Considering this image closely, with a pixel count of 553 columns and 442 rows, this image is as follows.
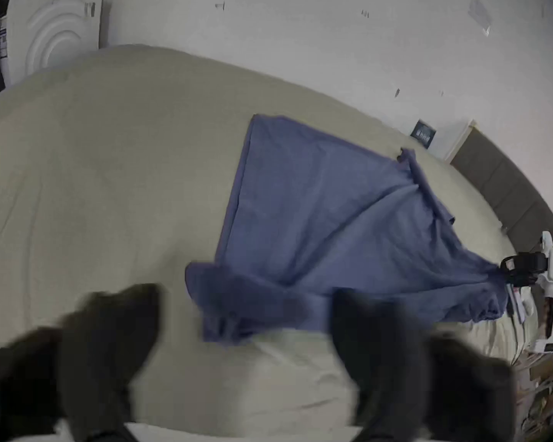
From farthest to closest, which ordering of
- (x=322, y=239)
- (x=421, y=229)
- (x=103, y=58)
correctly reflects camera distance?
(x=103, y=58) > (x=421, y=229) > (x=322, y=239)

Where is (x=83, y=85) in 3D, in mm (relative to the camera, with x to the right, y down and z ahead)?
(-440, -305, 292)

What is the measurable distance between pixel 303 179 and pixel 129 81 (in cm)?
47.9

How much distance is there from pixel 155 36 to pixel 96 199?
42.39 inches

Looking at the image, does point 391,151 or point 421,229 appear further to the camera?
point 391,151

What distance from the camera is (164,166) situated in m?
0.244

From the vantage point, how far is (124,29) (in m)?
0.608

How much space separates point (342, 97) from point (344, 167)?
782mm

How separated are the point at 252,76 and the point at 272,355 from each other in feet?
2.760

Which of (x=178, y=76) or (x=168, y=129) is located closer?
(x=168, y=129)

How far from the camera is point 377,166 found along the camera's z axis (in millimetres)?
457

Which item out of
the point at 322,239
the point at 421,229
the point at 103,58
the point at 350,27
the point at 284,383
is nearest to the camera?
the point at 284,383

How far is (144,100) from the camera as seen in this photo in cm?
32.7

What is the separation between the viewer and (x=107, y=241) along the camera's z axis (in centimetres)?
16.0

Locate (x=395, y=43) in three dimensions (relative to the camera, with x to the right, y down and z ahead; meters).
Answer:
(0.623, -0.819, 0.717)

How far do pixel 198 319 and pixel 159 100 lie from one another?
1.339ft

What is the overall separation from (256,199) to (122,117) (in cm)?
27.2

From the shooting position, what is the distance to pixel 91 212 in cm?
16.6

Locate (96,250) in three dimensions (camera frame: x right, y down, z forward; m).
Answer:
(-0.160, 0.032, 0.150)

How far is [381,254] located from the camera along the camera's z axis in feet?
0.949

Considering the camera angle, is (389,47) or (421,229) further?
(389,47)

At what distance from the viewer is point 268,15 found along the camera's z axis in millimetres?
660

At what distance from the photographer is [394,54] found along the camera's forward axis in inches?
29.86
